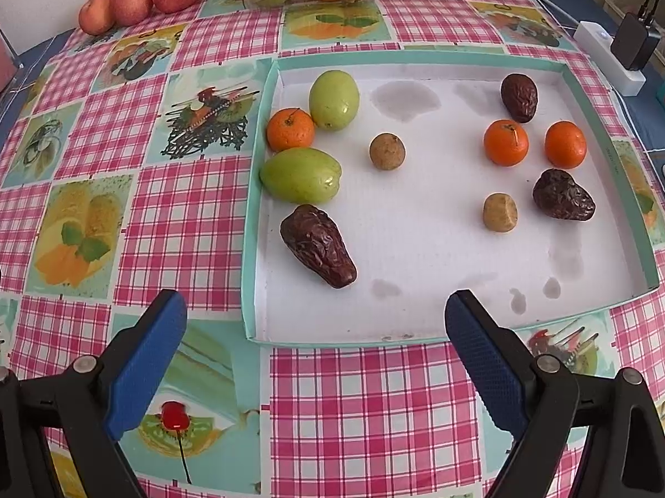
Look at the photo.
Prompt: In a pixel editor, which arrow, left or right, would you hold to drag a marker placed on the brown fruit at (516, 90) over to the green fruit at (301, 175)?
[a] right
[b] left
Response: [b]

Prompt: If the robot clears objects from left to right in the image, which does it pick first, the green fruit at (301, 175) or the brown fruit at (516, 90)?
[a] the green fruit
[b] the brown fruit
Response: [a]

